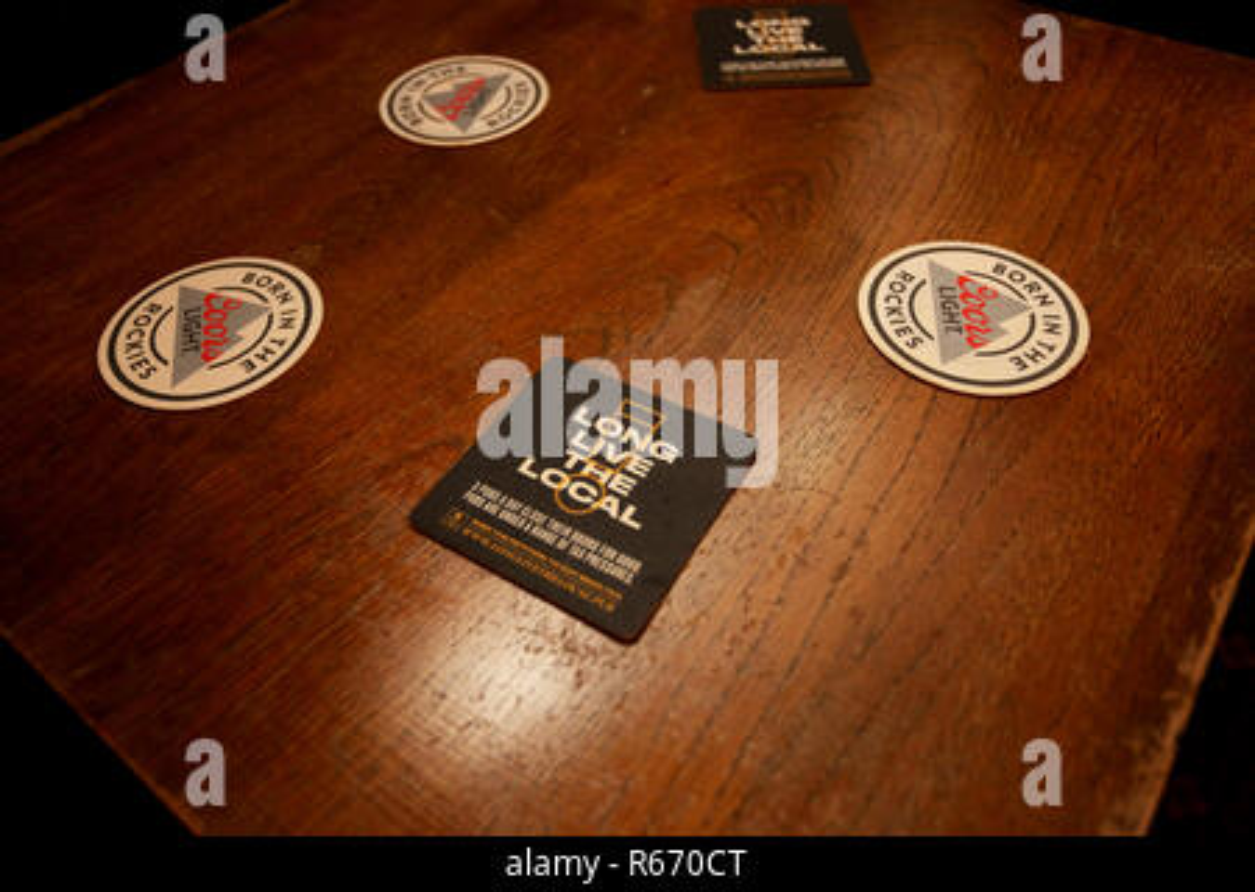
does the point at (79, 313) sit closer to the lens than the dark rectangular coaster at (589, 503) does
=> no
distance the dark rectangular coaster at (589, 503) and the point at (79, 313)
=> 249 millimeters
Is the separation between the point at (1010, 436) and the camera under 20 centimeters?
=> no
